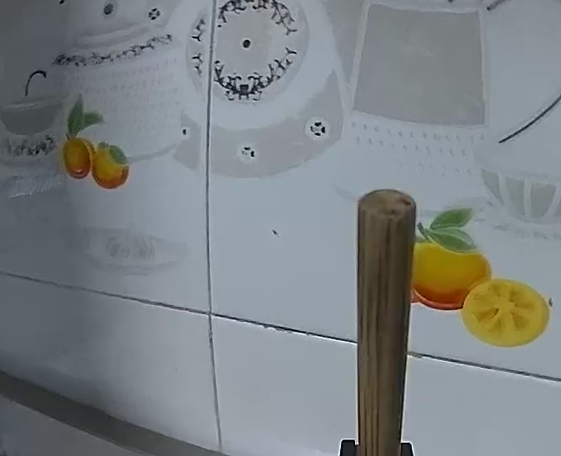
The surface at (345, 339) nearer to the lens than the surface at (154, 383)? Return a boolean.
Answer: True
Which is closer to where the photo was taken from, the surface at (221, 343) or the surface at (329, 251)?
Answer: The surface at (329, 251)
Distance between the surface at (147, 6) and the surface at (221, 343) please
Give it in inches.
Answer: 8.7 in
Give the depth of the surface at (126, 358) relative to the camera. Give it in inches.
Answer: 14.5 in
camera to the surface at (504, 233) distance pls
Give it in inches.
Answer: 9.4 in
